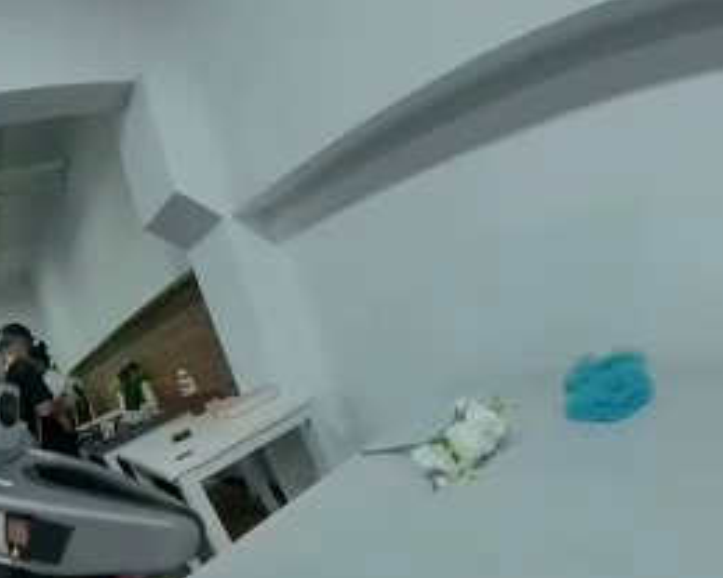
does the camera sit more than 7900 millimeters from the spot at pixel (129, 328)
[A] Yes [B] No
B

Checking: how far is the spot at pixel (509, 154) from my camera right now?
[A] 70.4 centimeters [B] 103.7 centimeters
B

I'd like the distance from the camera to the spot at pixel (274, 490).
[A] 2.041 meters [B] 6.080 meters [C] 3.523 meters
A

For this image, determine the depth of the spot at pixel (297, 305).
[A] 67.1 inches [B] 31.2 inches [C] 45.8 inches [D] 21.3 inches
A

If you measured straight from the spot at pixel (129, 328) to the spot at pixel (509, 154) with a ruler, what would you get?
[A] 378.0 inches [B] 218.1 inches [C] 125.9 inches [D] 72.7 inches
C

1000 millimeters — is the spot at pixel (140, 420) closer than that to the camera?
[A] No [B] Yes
A

